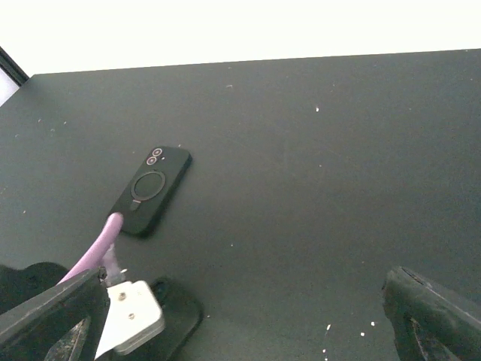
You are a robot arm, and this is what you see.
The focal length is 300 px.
Under 50cm from my fingertips to the phone at (144, 198)?
A: No
B: Yes
B
